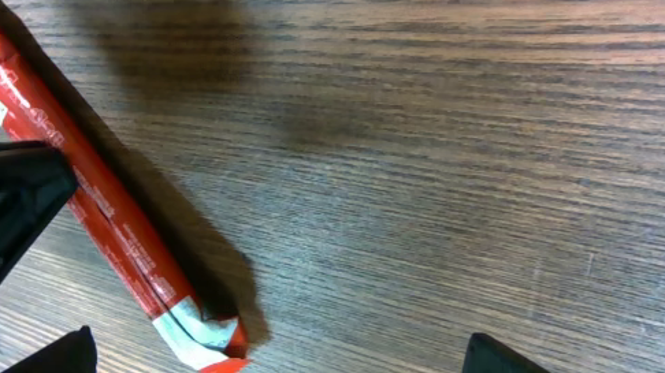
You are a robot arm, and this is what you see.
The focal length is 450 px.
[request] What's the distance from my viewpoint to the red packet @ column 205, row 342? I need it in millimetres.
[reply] 135
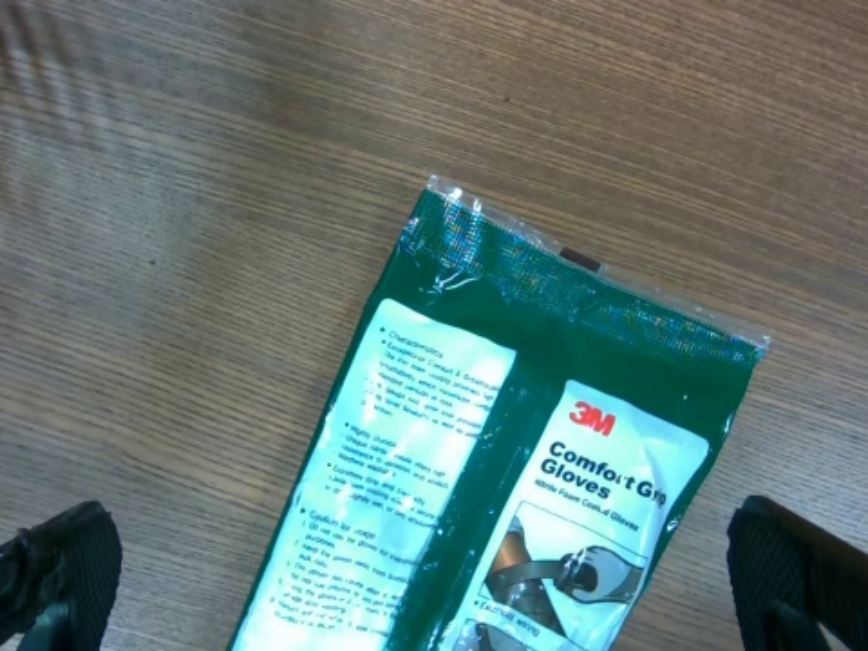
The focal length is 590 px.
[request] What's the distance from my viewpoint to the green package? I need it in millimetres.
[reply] 208
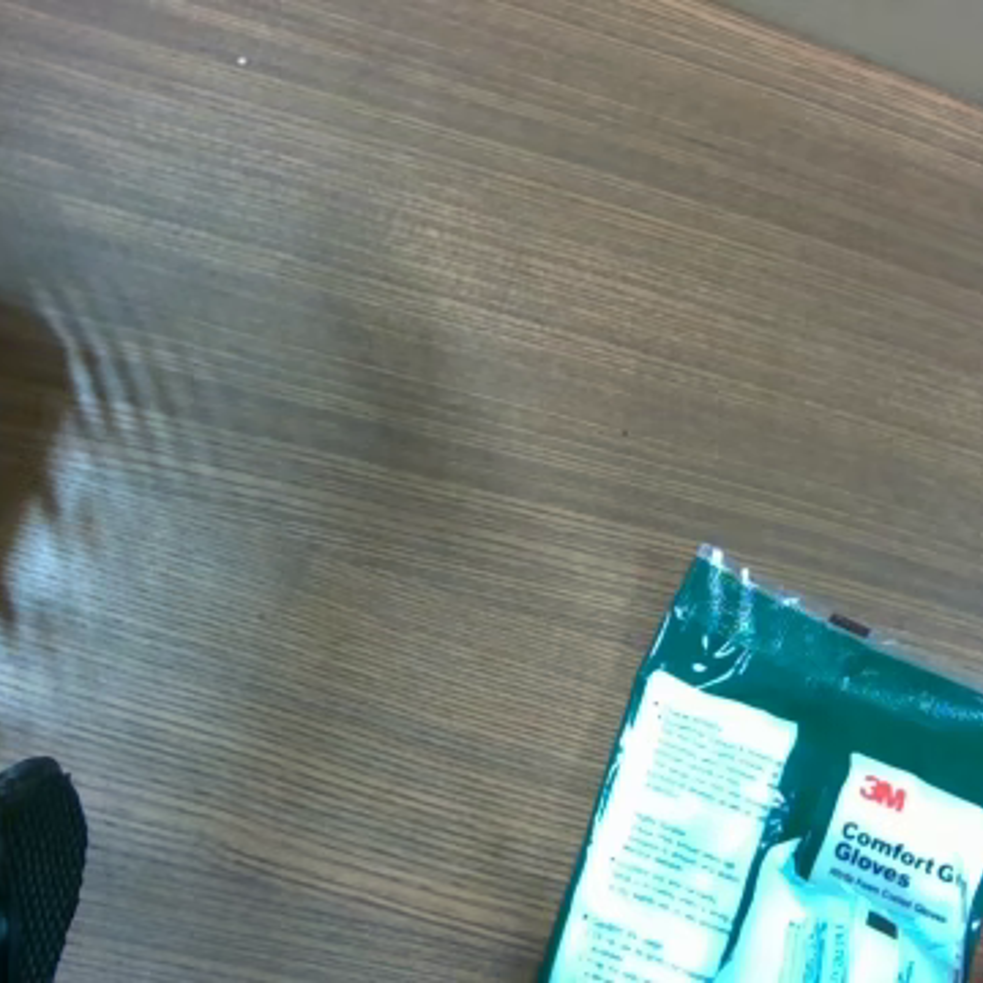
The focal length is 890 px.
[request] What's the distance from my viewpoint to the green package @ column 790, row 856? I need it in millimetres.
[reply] 281
